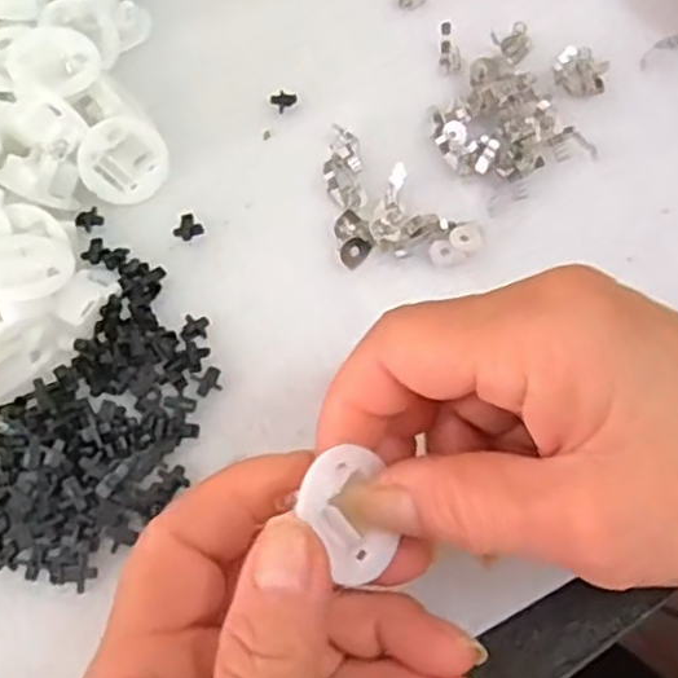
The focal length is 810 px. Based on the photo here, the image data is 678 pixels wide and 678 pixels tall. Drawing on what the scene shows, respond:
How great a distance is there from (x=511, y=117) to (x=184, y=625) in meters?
0.224

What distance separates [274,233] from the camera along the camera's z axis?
0.303m

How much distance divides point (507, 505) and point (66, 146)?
0.209m

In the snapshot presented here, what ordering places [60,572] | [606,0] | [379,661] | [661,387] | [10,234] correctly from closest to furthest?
[661,387], [379,661], [60,572], [10,234], [606,0]

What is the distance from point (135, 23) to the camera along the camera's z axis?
1.161ft

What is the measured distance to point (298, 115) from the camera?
32.9 centimetres

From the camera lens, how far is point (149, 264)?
29.7 centimetres

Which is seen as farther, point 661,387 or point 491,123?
point 491,123

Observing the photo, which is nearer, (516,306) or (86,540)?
(516,306)

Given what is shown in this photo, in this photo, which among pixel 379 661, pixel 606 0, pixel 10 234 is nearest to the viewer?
pixel 379 661

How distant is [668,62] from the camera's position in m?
0.329

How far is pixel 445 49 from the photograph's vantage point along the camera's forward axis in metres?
0.339

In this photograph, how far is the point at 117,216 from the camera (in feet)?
1.017

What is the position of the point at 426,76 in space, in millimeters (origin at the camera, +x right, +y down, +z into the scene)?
(37, -110, 334)

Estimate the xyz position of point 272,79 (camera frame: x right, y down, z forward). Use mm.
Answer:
(-28, -110, 339)

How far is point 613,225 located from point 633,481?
0.515ft

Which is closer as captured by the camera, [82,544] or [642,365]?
[642,365]

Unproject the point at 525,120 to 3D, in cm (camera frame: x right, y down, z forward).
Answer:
(7.4, -8.7, 31.7)

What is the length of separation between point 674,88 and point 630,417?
0.702 feet

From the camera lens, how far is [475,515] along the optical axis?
18.5 cm

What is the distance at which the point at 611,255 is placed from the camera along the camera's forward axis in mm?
293

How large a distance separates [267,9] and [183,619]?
273 mm

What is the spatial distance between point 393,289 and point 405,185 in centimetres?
4.4
